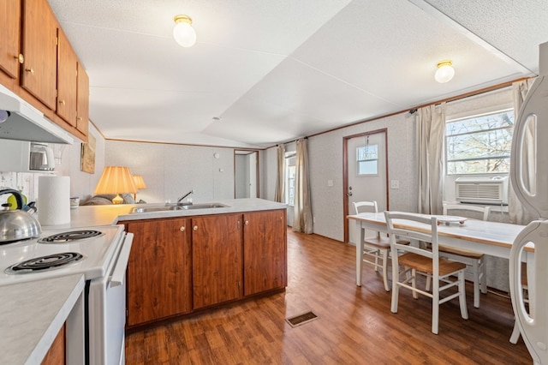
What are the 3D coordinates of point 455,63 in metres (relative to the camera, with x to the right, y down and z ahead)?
(1.62, -1.06, 2.11)

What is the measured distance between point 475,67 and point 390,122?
1.31m

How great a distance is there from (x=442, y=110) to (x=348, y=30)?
1.80m

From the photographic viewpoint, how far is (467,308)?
208 centimetres

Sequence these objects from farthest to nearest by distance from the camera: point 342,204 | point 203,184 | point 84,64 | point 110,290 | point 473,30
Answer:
point 203,184 → point 342,204 → point 84,64 → point 473,30 → point 110,290

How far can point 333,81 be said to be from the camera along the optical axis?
2.60 metres

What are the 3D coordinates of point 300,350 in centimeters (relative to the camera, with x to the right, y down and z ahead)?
(18, 114, 159)

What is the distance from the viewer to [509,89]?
238 cm

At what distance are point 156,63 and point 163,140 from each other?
378 centimetres

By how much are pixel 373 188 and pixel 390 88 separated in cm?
163

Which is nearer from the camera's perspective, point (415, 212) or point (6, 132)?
point (6, 132)

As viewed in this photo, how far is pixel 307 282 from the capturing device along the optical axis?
2645 millimetres

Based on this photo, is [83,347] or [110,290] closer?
[83,347]

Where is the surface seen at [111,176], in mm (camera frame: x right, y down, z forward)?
(-1858, -64, 2691)

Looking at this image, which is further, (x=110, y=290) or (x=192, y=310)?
(x=192, y=310)

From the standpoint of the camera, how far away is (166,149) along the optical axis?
5.68m

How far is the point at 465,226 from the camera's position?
200cm

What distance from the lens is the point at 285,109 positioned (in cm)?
355

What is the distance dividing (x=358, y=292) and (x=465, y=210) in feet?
5.15

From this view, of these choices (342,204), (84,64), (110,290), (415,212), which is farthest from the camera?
(342,204)

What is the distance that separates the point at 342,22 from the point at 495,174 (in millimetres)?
2299

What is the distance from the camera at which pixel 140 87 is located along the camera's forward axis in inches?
107

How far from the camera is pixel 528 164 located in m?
2.13
